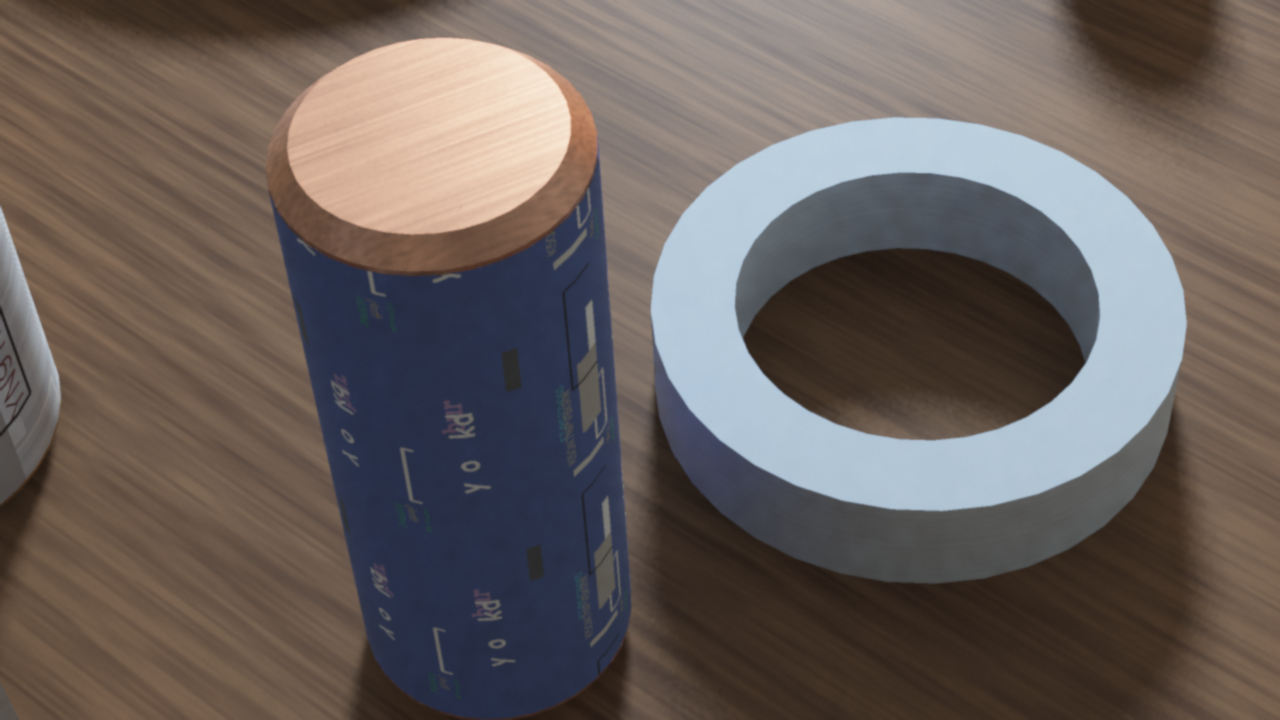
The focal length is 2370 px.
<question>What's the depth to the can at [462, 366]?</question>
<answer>378 millimeters.</answer>
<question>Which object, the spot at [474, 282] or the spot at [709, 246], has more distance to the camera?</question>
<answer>The spot at [709, 246].</answer>
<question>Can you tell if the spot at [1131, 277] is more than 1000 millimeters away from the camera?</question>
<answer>No.</answer>
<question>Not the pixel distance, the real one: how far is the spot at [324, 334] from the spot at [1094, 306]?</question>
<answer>188 millimeters.</answer>
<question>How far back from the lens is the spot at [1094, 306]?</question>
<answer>501 millimeters.</answer>
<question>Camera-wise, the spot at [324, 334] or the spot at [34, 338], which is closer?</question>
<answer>The spot at [324, 334].</answer>
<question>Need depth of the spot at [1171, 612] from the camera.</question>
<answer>471 millimeters.</answer>
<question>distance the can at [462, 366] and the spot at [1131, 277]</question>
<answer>179 millimeters.</answer>
